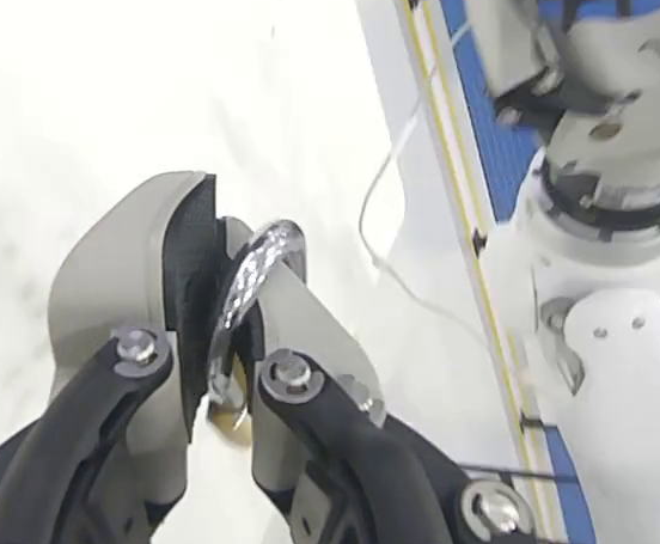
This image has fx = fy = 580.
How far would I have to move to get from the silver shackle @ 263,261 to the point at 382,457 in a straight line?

2.0 inches

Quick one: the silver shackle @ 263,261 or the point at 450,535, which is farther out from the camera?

the silver shackle @ 263,261

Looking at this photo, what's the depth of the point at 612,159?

10.2 inches

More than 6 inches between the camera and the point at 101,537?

no

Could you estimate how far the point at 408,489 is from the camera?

3.0 inches

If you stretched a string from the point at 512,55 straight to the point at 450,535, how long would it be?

7.5 inches

